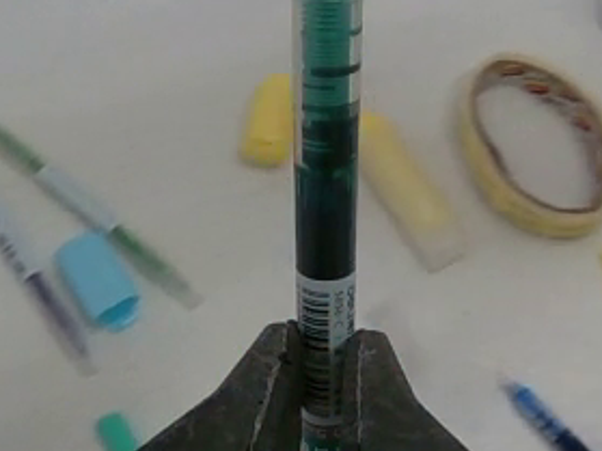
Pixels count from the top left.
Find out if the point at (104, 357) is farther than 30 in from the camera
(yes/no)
No

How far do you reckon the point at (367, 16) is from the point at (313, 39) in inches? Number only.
14.8

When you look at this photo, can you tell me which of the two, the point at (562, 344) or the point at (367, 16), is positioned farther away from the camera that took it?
point at (367, 16)

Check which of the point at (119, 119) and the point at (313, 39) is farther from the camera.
point at (119, 119)

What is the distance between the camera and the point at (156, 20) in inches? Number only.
18.4

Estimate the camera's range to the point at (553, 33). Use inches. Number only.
18.7

